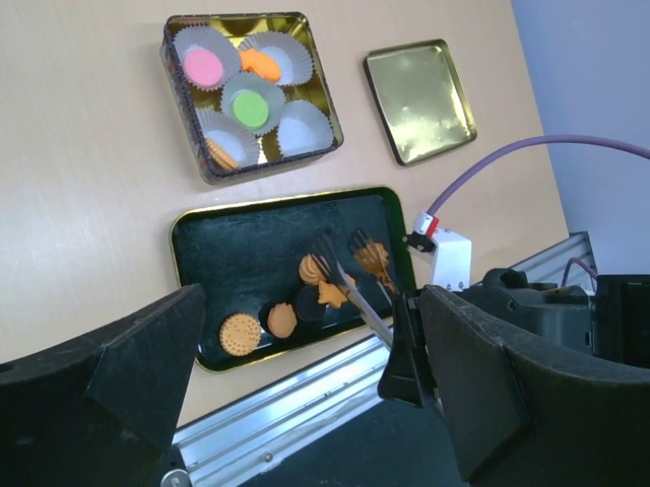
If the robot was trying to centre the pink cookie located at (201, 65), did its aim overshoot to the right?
Yes.
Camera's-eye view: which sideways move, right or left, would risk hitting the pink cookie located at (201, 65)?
Left.
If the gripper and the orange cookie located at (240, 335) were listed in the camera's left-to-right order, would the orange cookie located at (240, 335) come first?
Yes.
